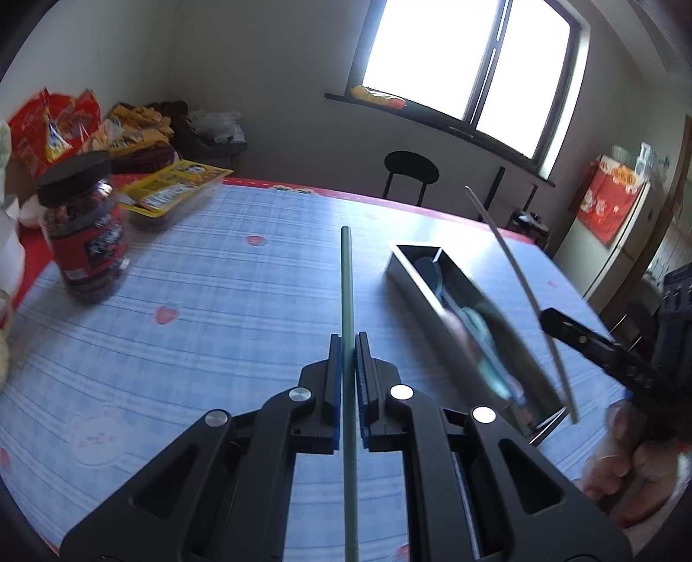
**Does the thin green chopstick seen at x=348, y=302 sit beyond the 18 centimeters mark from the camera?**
no

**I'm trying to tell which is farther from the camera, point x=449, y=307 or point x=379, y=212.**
Point x=379, y=212, I'd say.

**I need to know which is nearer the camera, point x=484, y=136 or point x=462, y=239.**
Should be point x=462, y=239.

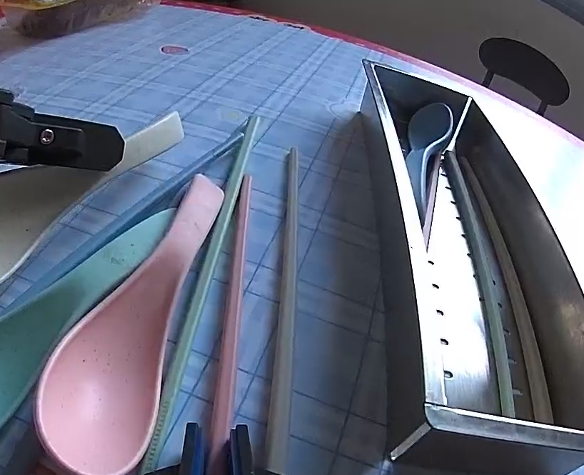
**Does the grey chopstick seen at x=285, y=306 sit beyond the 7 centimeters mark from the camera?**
yes

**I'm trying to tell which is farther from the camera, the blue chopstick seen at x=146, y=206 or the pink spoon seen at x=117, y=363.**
The blue chopstick, I'd say.

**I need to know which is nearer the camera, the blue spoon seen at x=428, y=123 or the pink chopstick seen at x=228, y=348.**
Should be the pink chopstick.

